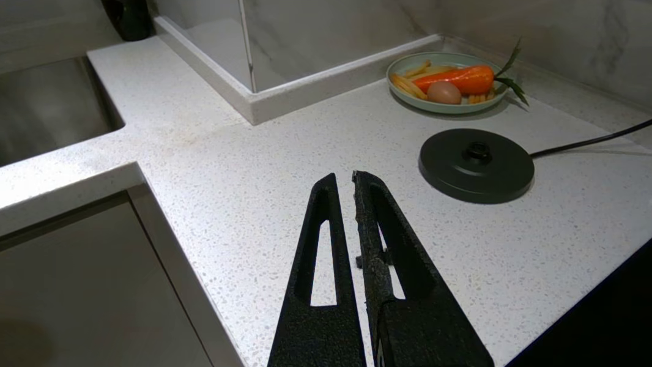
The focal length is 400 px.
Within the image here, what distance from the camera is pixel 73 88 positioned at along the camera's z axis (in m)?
0.856

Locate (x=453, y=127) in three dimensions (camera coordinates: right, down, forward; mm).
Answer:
(181, -80, 568)

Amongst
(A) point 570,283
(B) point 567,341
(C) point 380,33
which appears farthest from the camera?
(C) point 380,33

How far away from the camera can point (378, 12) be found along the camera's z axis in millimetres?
639

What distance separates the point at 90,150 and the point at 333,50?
386 millimetres

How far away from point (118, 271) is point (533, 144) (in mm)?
649

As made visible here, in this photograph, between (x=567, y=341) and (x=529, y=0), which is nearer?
(x=567, y=341)

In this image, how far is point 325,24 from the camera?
59.1 centimetres

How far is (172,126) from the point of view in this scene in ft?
1.952

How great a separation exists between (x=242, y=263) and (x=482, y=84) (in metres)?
0.441

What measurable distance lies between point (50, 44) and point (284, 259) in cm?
80.0

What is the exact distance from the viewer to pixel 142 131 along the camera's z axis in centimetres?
58.6

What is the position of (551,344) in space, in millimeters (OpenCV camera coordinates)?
(183, 130, 317)

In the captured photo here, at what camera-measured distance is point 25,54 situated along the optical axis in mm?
818

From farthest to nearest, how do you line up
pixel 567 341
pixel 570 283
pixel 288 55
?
pixel 288 55
pixel 570 283
pixel 567 341

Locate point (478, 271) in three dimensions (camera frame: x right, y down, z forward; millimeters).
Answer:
(145, 84, 375)

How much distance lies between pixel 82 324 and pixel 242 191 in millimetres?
413

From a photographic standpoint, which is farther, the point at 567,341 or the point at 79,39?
the point at 79,39

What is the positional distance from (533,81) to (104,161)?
64.6 cm

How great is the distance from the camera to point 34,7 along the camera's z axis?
0.828m

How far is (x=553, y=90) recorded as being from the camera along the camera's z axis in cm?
60.6

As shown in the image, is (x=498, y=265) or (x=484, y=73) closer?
(x=498, y=265)

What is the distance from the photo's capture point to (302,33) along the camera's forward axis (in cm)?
57.5
